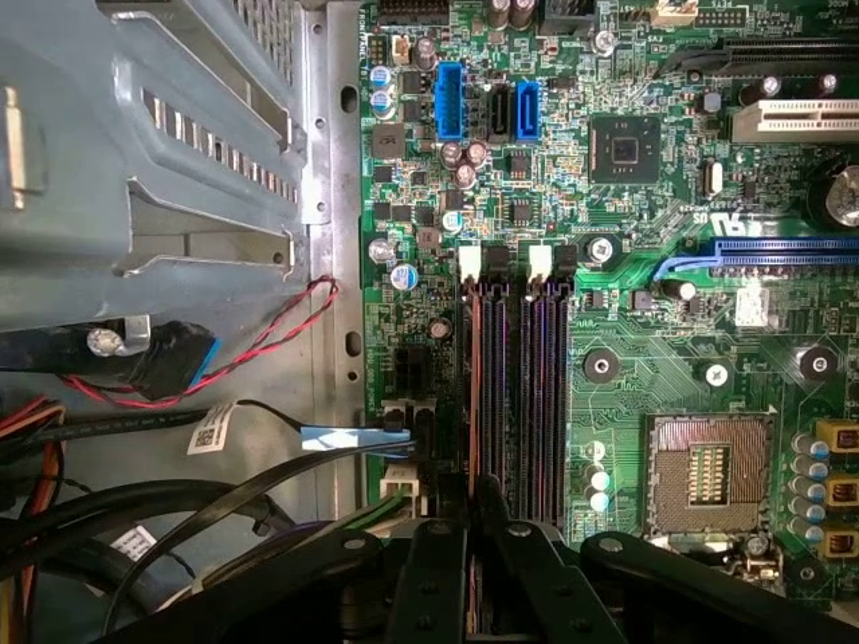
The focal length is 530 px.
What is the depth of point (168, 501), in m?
0.16
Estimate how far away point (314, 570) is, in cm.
9.5
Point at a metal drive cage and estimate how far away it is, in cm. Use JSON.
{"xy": [163, 161], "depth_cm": 8.3}
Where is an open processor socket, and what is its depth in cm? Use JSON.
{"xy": [710, 463], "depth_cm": 18.3}
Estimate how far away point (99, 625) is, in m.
0.19
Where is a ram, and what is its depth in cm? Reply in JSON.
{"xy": [473, 389], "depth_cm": 16.8}
